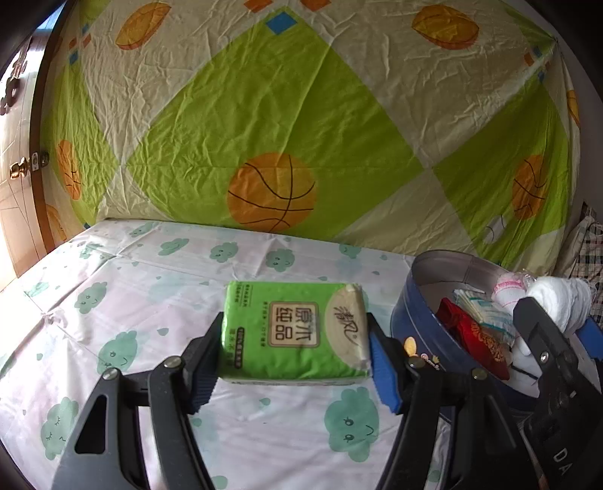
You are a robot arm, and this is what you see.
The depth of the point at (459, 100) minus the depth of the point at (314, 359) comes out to 15 cm.
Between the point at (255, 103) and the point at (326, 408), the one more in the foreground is the point at (326, 408).
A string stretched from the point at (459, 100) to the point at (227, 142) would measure 39 cm.
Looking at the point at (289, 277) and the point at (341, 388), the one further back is the point at (289, 277).
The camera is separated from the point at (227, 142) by 32 cm.
